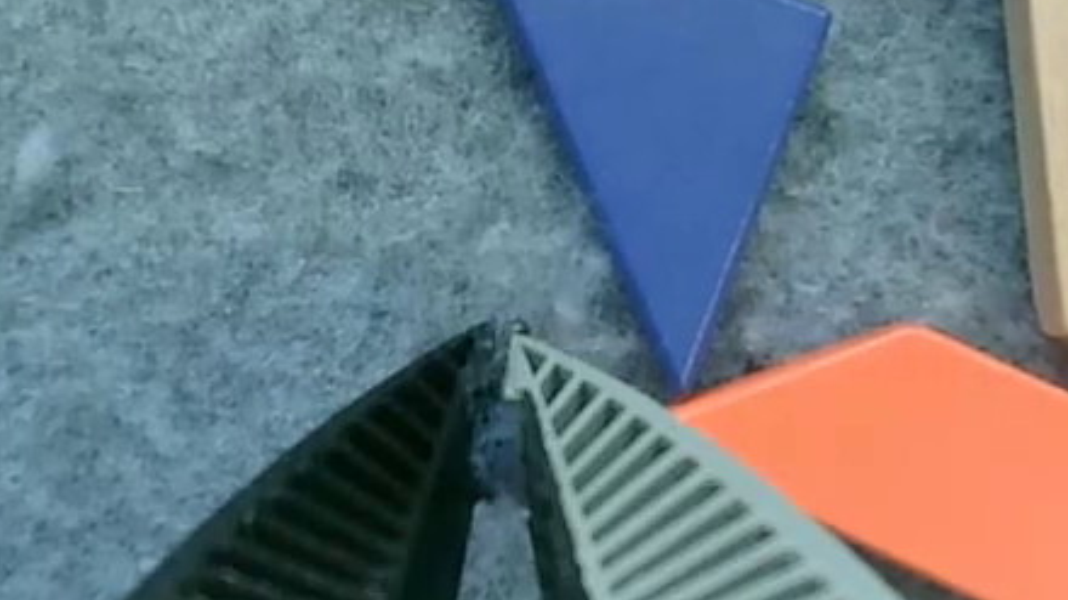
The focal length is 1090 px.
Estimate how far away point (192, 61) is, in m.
0.14
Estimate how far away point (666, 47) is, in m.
0.13
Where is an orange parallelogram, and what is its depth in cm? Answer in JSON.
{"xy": [1025, 496], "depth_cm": 11.9}
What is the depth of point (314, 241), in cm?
13.8
